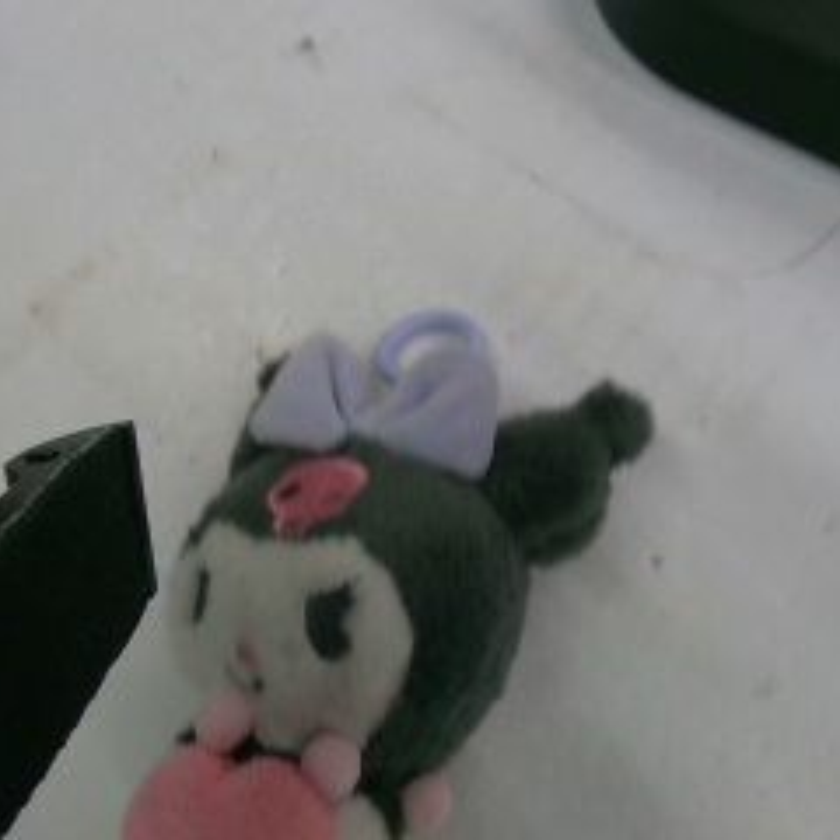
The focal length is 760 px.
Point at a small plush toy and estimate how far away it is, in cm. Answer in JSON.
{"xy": [383, 519], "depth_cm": 12.4}
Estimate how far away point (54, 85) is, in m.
0.26
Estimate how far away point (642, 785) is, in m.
0.15
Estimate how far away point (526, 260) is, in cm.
20.0
